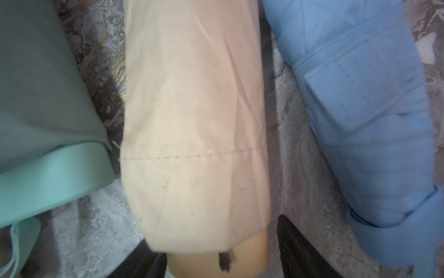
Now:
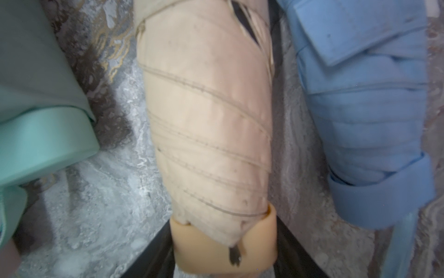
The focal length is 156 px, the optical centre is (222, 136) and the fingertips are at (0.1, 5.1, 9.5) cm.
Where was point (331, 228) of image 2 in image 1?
[336, 260]
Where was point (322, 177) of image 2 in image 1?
[328, 210]
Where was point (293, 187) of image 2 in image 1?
[300, 219]
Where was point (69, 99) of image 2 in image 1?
[91, 134]
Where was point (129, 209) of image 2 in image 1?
[138, 237]
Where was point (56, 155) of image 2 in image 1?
[76, 192]
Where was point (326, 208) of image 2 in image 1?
[332, 241]
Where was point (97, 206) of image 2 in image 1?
[106, 234]
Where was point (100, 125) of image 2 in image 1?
[114, 154]
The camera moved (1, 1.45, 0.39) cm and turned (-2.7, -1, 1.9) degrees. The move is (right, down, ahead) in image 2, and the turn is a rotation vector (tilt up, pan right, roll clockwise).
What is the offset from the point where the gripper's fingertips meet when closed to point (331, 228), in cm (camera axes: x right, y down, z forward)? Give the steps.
Match in image 1: (336, 260)
Lens distortion: small
With the camera's turn undone = (336, 260) rotated by (2.7, 1, -1.9) degrees = (340, 246)
Disparity in y = 246 - 228 = 18 px
Pixels from centre = 246 - 136 = 110 px
Depth = (focal length * move down - pixels from centre * move ahead) / disparity = (156 * 1.45 - 110 * 0.39) / 18 = (226.2 - 42.9) / 18 = 183.3 / 18 = 10.2 cm
Right of the camera ~ 7.1 cm
Down from the camera ~ 5.6 cm
From the fingertips = (right, down, depth) - fingertips = (7.1, 5.6, 10.2) - (0.1, 5.1, 9.5) = (7.0, 0.5, 0.7) cm
Between the fingers? no
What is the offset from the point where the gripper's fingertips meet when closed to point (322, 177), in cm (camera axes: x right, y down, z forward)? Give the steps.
Match in image 1: (328, 210)
Lens distortion: small, but non-square pixels can throw off triangulation
Depth ~ 10.6 cm
Right of the camera ~ 6.8 cm
Down from the camera ~ 2.6 cm
From the fingertips = (right, down, depth) - fingertips = (6.8, 2.6, 10.6) - (0.1, 5.1, 9.5) = (6.7, -2.5, 1.1) cm
Between the fingers? no
